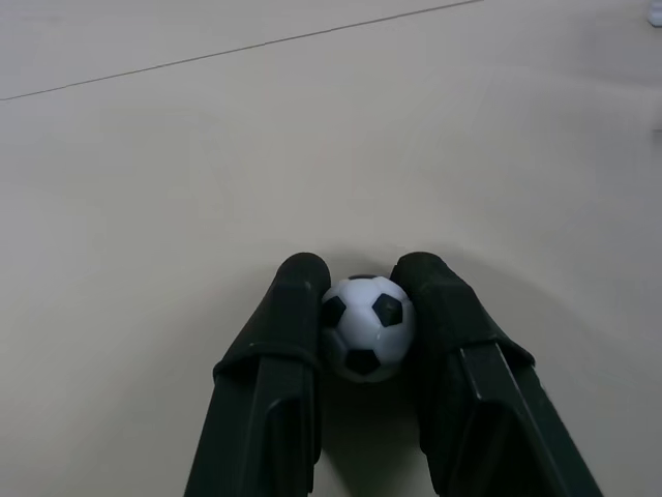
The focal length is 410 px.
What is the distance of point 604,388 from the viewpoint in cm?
7.8

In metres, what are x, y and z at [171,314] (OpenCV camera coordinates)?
(-0.036, 0.015, 0.092)

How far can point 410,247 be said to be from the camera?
0.10 meters

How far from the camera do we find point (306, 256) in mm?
86

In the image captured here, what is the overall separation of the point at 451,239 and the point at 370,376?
4.5 centimetres

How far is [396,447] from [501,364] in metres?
0.03

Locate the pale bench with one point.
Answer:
(311,136)

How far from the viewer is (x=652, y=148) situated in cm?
11.7

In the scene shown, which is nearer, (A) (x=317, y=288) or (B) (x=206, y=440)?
(B) (x=206, y=440)

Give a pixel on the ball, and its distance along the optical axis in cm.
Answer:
(367, 326), 7.4 cm

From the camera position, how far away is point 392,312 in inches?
2.96

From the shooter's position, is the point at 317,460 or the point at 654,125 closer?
the point at 317,460

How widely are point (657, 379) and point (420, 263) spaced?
51mm

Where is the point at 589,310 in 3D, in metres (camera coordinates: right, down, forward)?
(0.057, 0.013, 0.089)

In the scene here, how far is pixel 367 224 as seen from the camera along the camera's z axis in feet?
0.36

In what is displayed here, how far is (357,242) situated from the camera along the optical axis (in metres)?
0.10

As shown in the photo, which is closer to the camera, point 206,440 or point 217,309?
point 206,440

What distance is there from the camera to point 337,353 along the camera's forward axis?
0.07 metres

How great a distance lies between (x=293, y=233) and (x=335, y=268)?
17 mm
